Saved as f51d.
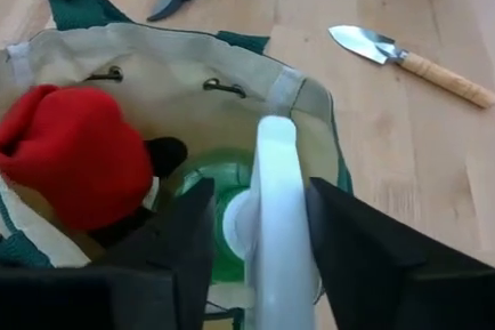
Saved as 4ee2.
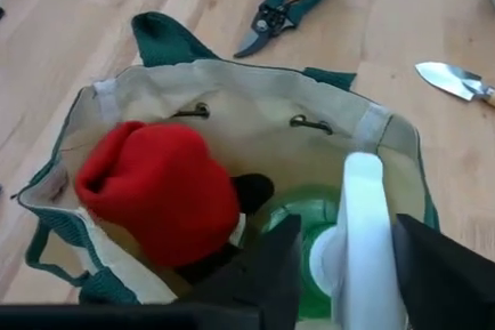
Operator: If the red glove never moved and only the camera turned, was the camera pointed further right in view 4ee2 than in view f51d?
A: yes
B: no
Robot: B
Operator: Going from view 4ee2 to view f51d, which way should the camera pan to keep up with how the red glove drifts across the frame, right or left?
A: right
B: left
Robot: B
